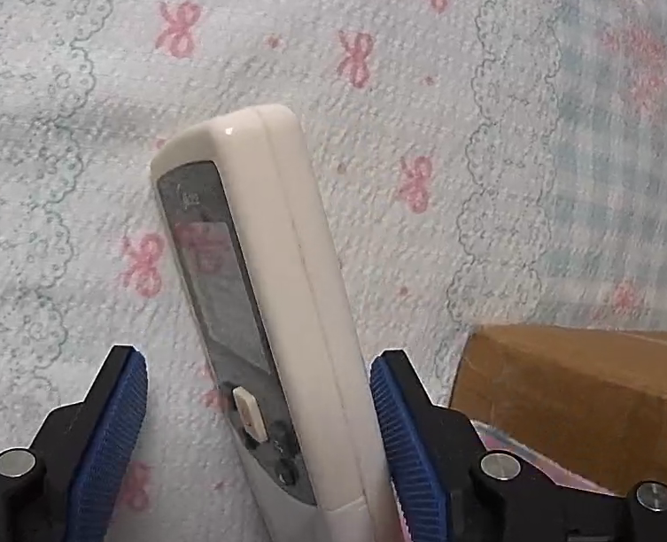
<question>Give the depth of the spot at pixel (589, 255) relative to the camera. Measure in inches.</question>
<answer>7.3 in</answer>
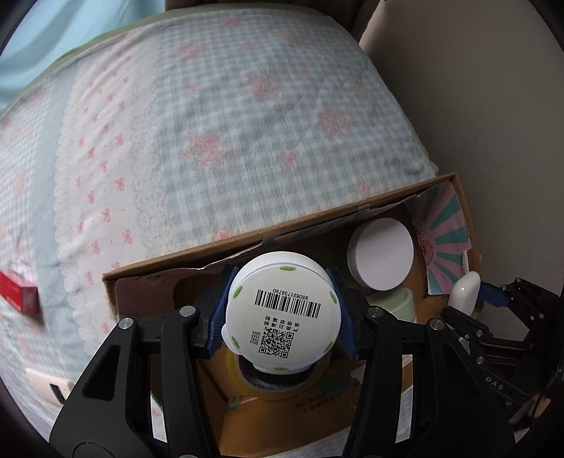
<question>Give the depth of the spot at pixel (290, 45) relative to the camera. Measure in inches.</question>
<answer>11.6 in</answer>
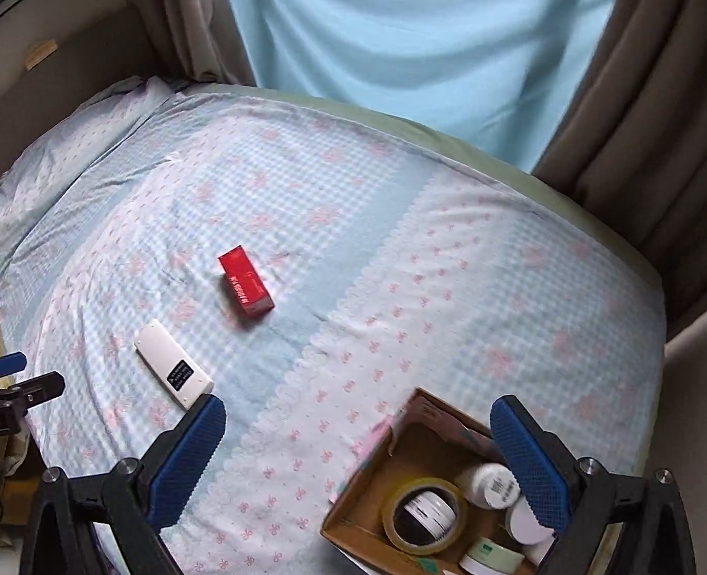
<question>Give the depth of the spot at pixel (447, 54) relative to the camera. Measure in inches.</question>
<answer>25.6 in</answer>
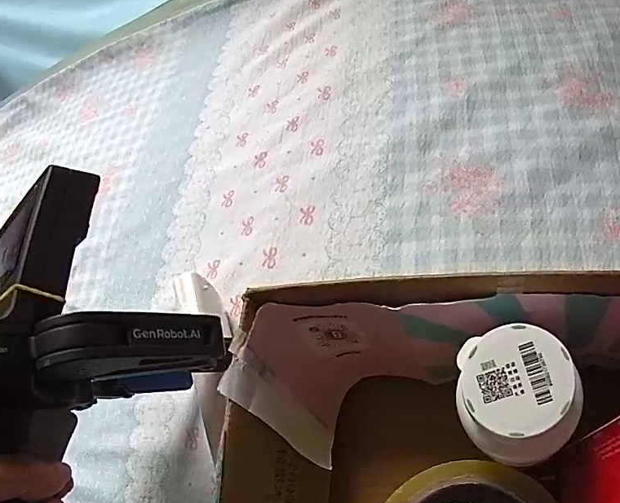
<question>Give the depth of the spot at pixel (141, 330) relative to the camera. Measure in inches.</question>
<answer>7.4 in</answer>
